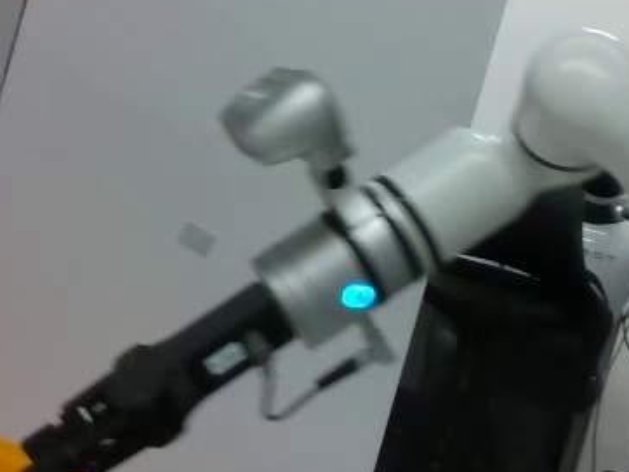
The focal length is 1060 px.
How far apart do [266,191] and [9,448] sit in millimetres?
332

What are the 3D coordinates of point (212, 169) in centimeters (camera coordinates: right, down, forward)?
(-8.6, -5.7, 89.4)

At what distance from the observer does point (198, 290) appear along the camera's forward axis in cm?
89.9

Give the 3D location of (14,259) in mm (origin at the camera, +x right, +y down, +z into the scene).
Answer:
(-257, 20, 902)

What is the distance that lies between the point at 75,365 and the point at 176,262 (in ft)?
0.406

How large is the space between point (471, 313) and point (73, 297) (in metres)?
1.153

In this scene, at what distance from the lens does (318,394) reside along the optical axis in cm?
90.1

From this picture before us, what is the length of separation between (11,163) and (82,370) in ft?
0.615

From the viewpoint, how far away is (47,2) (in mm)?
890

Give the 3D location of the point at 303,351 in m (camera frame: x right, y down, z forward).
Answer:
(-0.010, 0.098, 0.898)

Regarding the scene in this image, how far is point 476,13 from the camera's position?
2.893 feet

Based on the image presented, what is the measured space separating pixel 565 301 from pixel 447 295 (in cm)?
21.0

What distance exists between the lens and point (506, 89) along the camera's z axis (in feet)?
7.750

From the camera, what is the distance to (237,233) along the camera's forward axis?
0.896 m

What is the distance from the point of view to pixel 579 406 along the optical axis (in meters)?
1.894

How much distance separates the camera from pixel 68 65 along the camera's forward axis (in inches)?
35.14

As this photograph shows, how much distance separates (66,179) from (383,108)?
0.276m

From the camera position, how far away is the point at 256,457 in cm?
90.4
